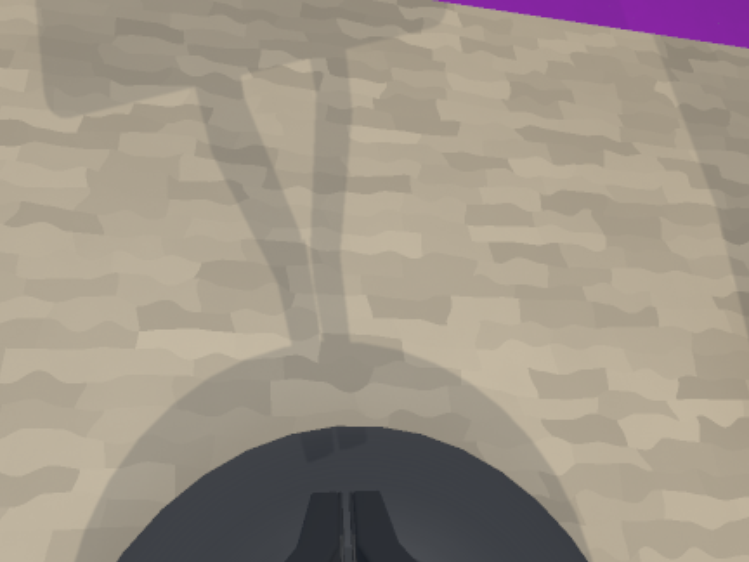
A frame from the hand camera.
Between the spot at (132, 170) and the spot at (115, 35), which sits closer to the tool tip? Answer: the spot at (132, 170)
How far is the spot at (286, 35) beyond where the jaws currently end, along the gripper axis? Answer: 12.1 centimeters
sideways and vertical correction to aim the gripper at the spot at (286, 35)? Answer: left 2.6 centimeters / up 17.0 centimeters
